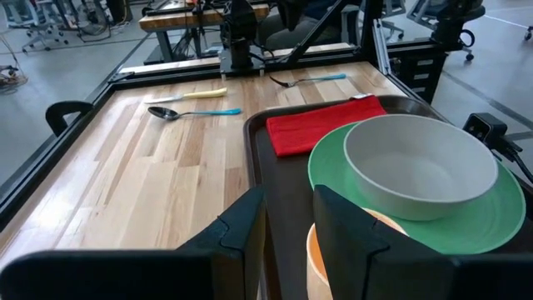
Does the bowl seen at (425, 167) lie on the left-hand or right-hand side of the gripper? For the bowl seen at (425, 167), it's right.
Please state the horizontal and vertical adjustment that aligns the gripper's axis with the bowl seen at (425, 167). Go 21.8 centimeters to the right and 9.9 centimeters down.
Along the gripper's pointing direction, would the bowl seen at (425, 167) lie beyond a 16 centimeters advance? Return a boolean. true
